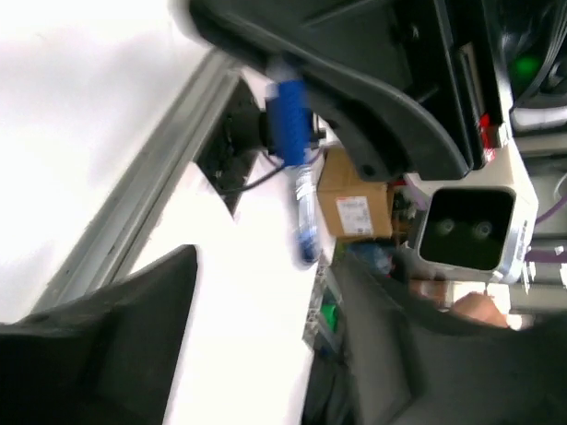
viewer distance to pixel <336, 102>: 15.0 cm.
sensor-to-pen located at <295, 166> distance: 13.0 cm.
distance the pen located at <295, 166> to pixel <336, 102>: 3.9 cm.
